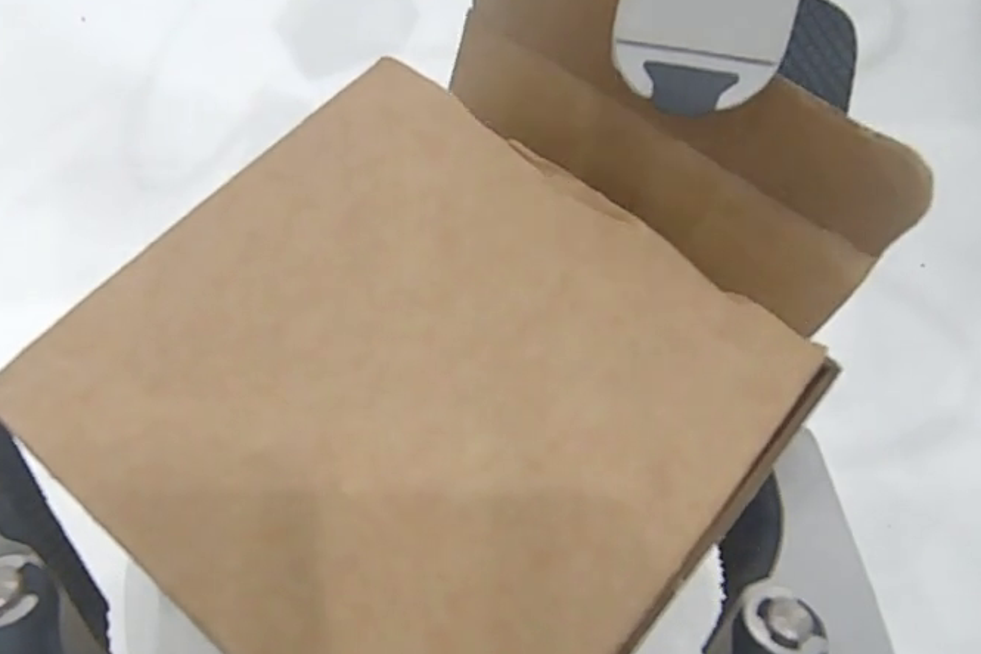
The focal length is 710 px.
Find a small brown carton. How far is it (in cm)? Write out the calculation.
Location: (422, 431)
Opposite edges: (211, 638), (778, 81)
Apparent span = √((778 - 211)² + (638 - 81)²) = 795 px
Physical span ≈ 9.9 cm
Depth = focal length · physical span / apparent span = 710 · 9.9 / 795 = 8.8 cm
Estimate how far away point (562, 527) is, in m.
0.084
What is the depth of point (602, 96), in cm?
10.4
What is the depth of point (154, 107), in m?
0.215
